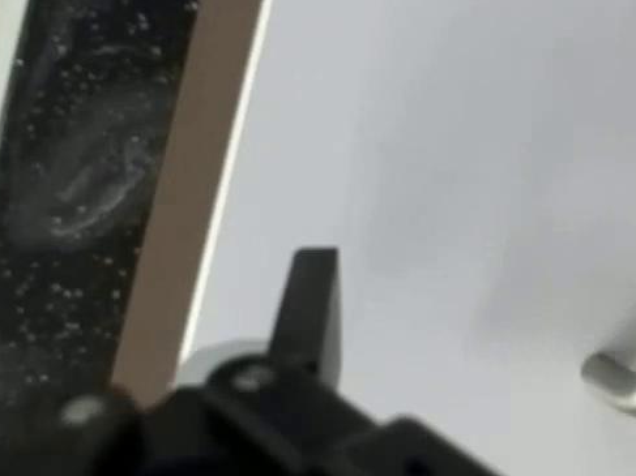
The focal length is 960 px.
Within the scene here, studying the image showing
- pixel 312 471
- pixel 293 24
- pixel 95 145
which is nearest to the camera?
pixel 312 471

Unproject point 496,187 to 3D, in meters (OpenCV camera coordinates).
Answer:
(0.035, -0.010, 0.183)

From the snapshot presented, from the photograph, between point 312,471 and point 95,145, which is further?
point 95,145

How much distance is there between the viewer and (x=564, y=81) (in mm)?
183

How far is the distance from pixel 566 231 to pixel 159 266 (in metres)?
0.10

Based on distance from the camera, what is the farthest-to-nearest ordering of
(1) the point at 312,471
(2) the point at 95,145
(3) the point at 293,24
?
1. (2) the point at 95,145
2. (3) the point at 293,24
3. (1) the point at 312,471

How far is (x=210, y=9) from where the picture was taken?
23.5cm

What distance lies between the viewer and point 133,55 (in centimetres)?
23.6

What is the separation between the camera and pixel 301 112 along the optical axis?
0.18 metres

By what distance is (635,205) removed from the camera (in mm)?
187

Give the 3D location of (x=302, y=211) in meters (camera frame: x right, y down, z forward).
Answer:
(-0.003, -0.005, 0.178)

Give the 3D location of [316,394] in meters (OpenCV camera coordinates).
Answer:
(0.000, 0.018, 0.115)

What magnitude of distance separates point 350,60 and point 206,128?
69 mm

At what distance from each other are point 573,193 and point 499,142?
0.02 metres

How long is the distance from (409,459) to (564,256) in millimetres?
102

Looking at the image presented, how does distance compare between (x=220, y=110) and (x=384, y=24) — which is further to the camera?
(x=220, y=110)

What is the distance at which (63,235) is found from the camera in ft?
0.78

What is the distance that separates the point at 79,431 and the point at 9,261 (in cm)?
13.8

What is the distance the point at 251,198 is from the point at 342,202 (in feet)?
0.06

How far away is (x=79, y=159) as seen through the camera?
0.24m

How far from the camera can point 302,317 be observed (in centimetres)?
13.4

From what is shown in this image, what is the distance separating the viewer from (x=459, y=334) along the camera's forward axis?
0.18 meters

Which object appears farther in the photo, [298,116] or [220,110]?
[220,110]
